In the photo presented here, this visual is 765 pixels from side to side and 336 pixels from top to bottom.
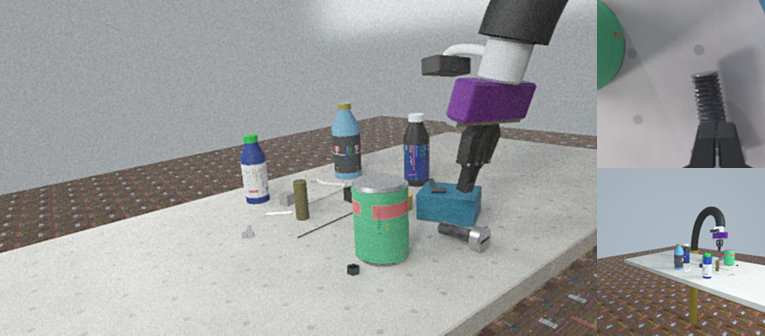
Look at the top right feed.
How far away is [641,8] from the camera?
0.785 feet

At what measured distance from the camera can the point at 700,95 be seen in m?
0.212

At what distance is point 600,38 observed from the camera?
7.97 inches

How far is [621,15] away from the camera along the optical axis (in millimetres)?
243
